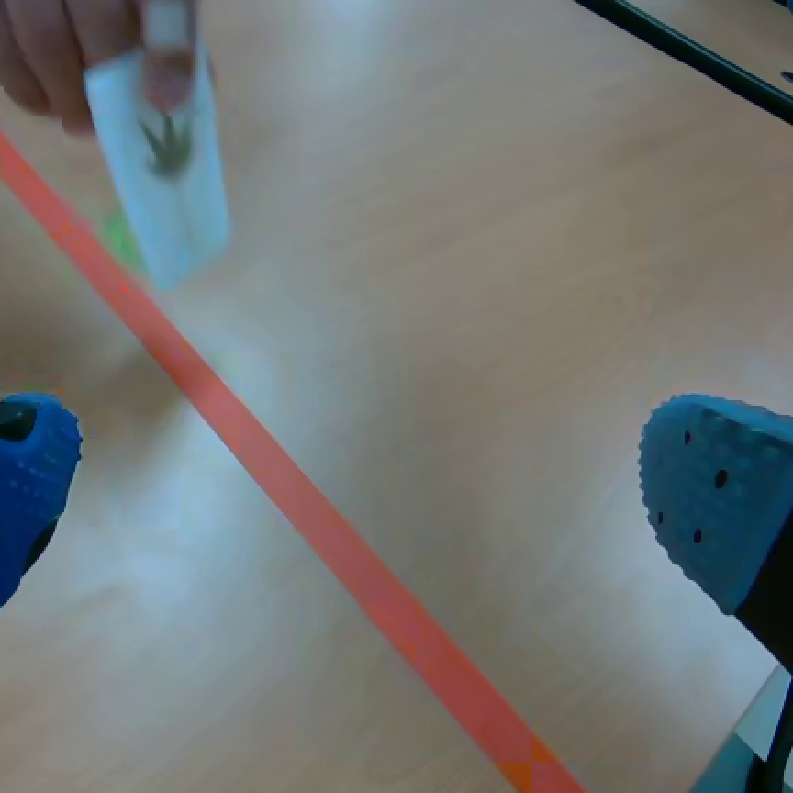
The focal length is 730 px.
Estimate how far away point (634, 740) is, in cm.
26.5
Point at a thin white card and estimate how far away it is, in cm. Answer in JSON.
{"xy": [160, 155], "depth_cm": 25.7}
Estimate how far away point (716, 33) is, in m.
0.70
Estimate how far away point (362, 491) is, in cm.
30.9
